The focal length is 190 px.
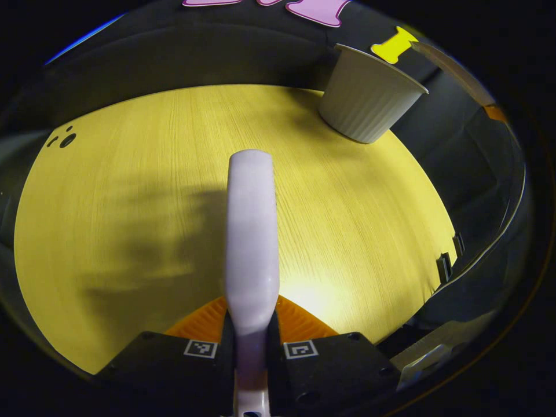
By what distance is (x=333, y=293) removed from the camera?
0.195 meters

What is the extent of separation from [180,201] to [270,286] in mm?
157

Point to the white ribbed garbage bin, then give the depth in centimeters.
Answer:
(368, 98), 22.5 centimeters

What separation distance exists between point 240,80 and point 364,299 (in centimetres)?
51.0

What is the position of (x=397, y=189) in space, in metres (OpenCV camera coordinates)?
(0.240, -0.043, 0.311)

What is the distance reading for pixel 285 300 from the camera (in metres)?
0.117

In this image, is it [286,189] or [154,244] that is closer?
[154,244]

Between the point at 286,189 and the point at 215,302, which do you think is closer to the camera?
the point at 215,302

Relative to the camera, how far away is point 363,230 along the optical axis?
9.57 inches

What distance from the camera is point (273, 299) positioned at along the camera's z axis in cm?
9.4

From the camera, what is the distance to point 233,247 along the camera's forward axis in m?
0.100

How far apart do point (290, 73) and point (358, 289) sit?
19.47 inches

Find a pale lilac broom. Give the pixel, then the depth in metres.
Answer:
(252, 231), 0.103 metres

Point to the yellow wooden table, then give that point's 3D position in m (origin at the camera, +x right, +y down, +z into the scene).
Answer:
(122,203), at (-0.189, -0.008, 0.168)

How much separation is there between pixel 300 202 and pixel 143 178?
0.681ft

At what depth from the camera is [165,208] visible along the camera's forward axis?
0.604 feet

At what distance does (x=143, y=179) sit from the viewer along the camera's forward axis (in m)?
0.188

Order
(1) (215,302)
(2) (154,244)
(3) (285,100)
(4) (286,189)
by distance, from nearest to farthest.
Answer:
(1) (215,302) < (2) (154,244) < (4) (286,189) < (3) (285,100)

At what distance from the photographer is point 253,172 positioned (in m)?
0.121

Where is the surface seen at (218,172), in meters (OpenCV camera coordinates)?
(-0.073, -0.051, 0.217)
